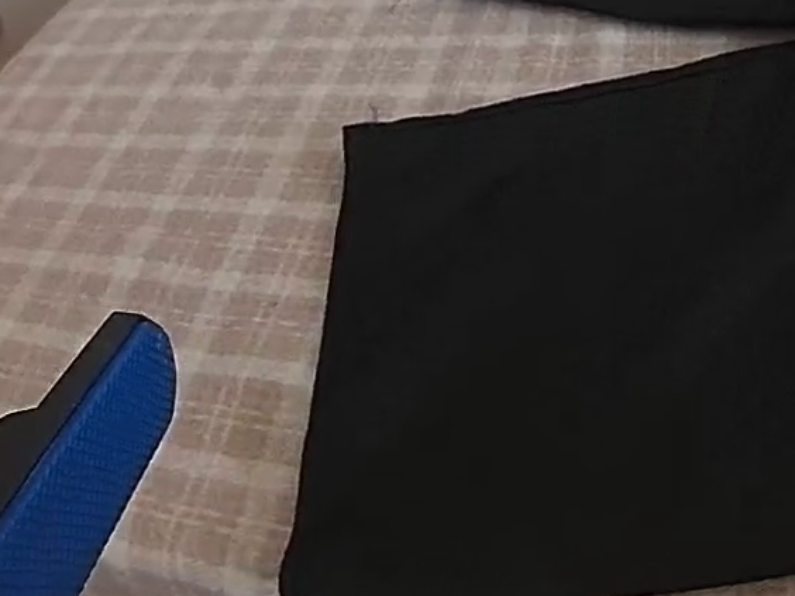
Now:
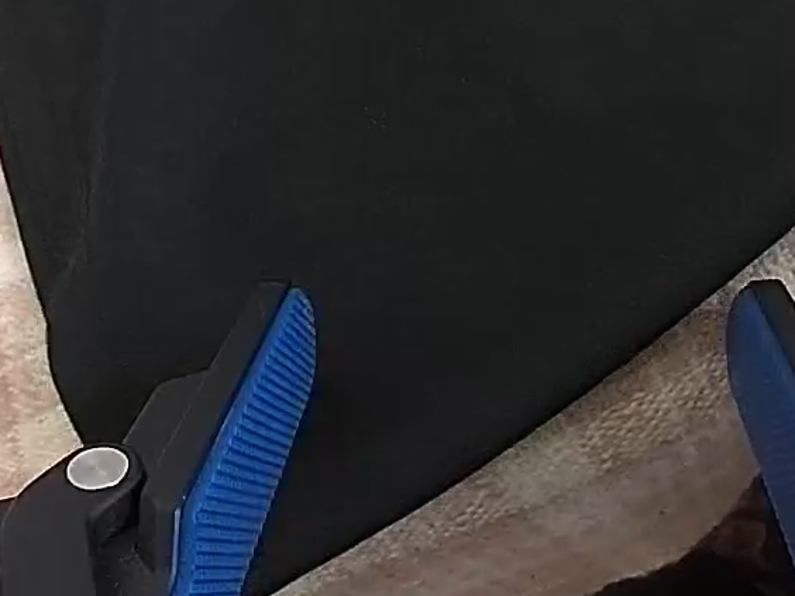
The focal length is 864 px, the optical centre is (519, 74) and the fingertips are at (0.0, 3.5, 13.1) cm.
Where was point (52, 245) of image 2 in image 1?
[332, 385]
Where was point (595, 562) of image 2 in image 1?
out of view
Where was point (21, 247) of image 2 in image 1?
[314, 372]
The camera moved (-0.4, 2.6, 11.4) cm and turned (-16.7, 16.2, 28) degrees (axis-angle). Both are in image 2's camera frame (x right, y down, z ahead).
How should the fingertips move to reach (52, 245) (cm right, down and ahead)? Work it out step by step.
In image 1: (332, 385)
Lens distortion: too large to triangulate
Depth ≈ 14.4 cm
Right of the camera ≈ -8.8 cm
Down from the camera ≈ 3.2 cm
Offset = (right, down, depth) − fingertips = (-8.8, 3.2, 14.4) − (0.0, 3.5, 13.1) = (-8.8, -0.3, 1.3) cm
Would the fingertips close on that exact spot? no
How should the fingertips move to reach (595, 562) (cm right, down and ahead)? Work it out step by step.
In image 1: out of view, so can't triangulate
Depth ≈ 14.3 cm
Right of the camera ≈ 1.4 cm
Down from the camera ≈ 9.2 cm
Offset = (right, down, depth) − fingertips = (1.4, 9.2, 14.3) − (0.0, 3.5, 13.1) = (1.4, 5.7, 1.2) cm
Would the fingertips close on that exact spot? no
